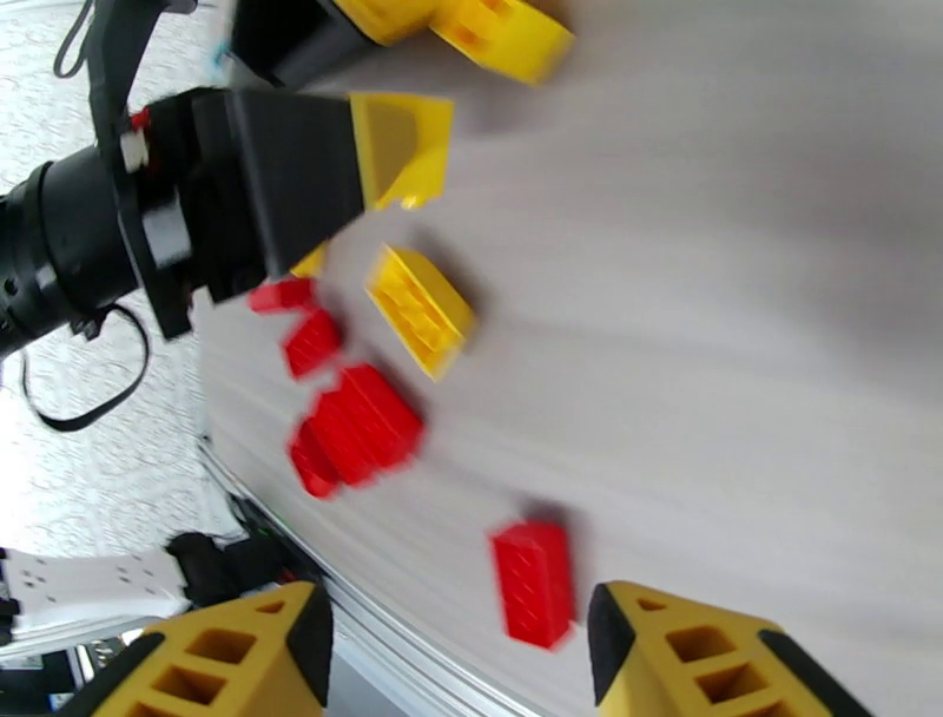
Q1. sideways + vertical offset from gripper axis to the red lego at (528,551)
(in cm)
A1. Shift 2.5 cm to the right and 9.2 cm down.

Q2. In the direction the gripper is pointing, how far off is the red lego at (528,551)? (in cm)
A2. 9.5 cm in the pointing direction.

